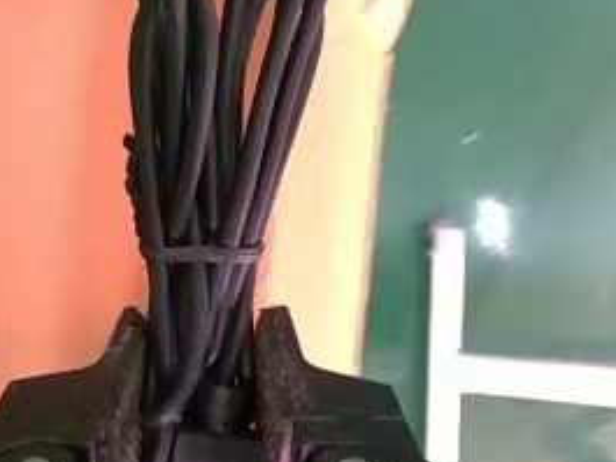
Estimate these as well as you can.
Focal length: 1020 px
the depth at the spot at pixel x=168, y=296?
Answer:
Approx. 0.136 metres.
what depth is the spot at pixel x=231, y=365 at
Answer:
Approx. 0.141 metres.
Does the spot at pixel x=61, y=112 fall at a range of less than 0.22 metres from the camera?
Answer:
No.
Which object, the spot at pixel x=17, y=444 or the spot at pixel x=177, y=344, has more distance to the camera?
Answer:
The spot at pixel x=177, y=344.
Say how far the spot at pixel x=177, y=344 is from the spot at pixel x=168, y=296.
Answer:
Approx. 0.007 metres.
Camera-to-spot at pixel x=168, y=12 range?
Answer:
Approx. 0.132 metres.
How far off is the spot at pixel x=43, y=349 from whoever took this picture?
Answer:
Approx. 0.308 metres.
